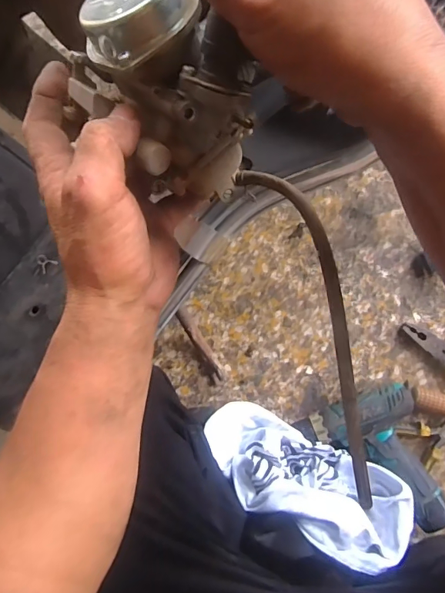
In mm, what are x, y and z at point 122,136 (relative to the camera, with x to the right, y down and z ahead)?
(-49, -79, 216)

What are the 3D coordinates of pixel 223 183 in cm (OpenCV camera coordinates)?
(0.1, -7.3, 28.3)

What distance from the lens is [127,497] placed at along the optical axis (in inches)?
10.56

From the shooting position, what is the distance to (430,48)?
0.166 meters

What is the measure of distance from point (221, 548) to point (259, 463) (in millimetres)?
213

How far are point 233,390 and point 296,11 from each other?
0.563 m

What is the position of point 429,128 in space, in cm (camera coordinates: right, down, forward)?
(8.0, -6.5, 16.9)

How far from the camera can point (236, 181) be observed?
292 millimetres

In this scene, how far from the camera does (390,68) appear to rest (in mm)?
164

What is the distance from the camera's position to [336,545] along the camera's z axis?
0.534m

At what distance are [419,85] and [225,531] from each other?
1.798 feet

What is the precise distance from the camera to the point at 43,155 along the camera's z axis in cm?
24.9

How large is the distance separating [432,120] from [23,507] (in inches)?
10.61

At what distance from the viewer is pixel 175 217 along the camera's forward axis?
30.1 centimetres

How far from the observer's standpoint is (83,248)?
217mm

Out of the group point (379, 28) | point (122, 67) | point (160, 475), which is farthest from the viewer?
point (160, 475)

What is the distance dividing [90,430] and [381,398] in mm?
471

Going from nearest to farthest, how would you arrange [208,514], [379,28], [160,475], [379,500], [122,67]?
[379,28] → [122,67] → [160,475] → [208,514] → [379,500]

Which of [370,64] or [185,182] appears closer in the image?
[370,64]

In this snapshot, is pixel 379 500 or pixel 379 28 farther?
pixel 379 500

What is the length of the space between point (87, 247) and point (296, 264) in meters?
0.497

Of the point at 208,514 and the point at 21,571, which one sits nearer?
the point at 21,571

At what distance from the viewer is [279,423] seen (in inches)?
25.04
